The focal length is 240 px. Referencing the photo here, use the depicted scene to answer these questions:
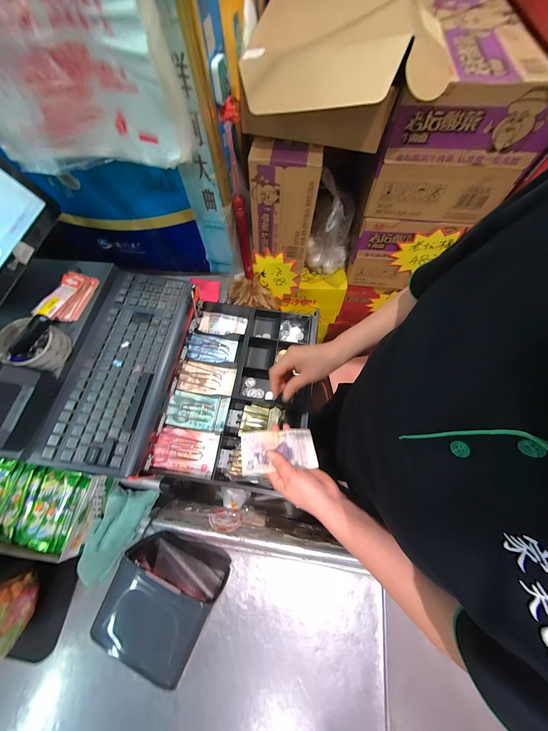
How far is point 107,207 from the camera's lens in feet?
1.773

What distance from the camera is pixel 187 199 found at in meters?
0.502

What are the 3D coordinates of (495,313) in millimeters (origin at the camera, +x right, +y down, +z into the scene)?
(177, -41, 190)

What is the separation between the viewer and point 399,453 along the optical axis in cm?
21.7

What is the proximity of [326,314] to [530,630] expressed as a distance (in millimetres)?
777

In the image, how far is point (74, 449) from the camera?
376mm

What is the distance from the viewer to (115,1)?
25.6 cm

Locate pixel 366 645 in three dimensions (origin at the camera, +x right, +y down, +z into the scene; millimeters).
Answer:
(150, 454, 386)

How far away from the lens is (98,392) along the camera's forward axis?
412mm

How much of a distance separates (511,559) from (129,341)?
54.9cm

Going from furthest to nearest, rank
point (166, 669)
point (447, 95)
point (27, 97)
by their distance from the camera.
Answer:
point (447, 95), point (27, 97), point (166, 669)

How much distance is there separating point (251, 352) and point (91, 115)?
0.454 m

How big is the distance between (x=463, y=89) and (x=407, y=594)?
0.701m

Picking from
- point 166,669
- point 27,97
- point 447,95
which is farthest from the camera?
point 447,95

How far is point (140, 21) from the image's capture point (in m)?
0.259

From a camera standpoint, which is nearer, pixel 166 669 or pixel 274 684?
pixel 166 669

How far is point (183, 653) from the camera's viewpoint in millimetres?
289

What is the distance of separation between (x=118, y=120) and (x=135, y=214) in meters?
0.203

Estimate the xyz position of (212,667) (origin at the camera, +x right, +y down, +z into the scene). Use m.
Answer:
(-0.099, 0.487, 0.384)

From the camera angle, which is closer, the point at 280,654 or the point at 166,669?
the point at 166,669

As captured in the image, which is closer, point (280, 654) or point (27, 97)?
point (27, 97)

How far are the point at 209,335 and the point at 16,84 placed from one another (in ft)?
1.398

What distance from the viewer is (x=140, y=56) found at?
28.3 centimetres
